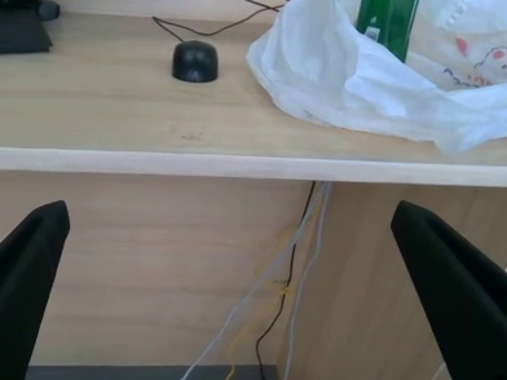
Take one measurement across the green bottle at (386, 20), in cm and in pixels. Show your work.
Real span ≈ 5.4 cm
Opposite edges: (358, 14), (411, 26)
Span in the image = sqrt((411 - 358)^2 + (26 - 14)^2) = 54 px
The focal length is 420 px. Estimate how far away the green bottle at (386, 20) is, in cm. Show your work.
Distance from the camera = focal length * real span / span in the image = 420 * 5.4 / 54 = 42.0 cm
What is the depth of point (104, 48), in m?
0.506
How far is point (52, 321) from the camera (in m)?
1.092
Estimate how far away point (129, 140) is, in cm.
33.5
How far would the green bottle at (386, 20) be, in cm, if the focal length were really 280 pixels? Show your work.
Distance from the camera = focal length * real span / span in the image = 280 * 5.4 / 54 = 28.0 cm
